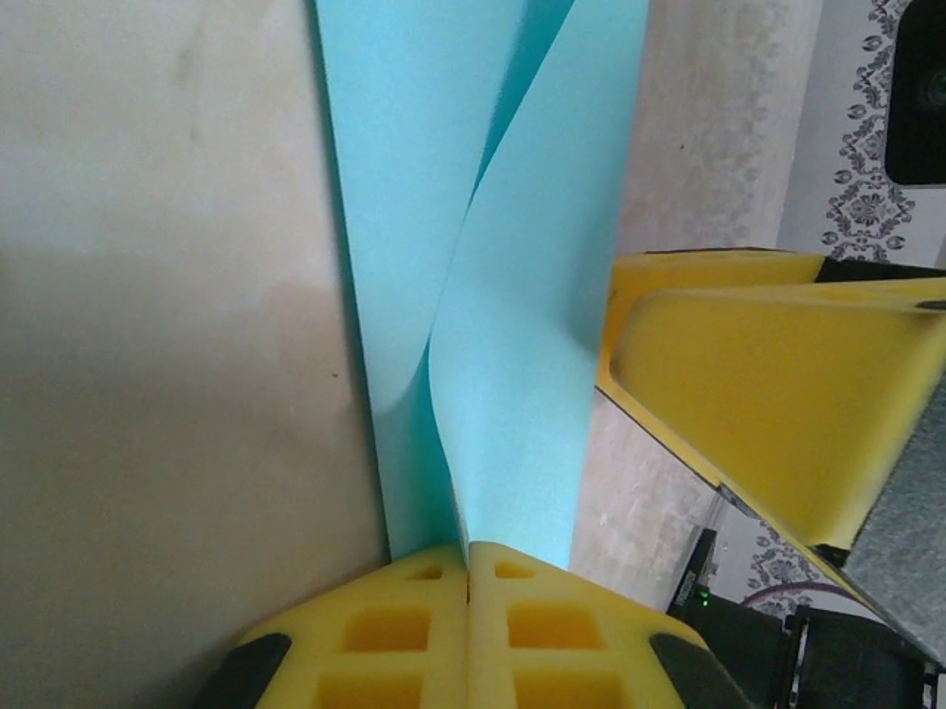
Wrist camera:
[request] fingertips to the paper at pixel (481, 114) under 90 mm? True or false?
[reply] True
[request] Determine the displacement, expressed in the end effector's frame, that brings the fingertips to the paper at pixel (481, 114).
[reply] Right by 1 mm, up by 67 mm, forward by 15 mm
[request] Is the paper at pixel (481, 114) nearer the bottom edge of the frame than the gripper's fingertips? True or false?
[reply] False
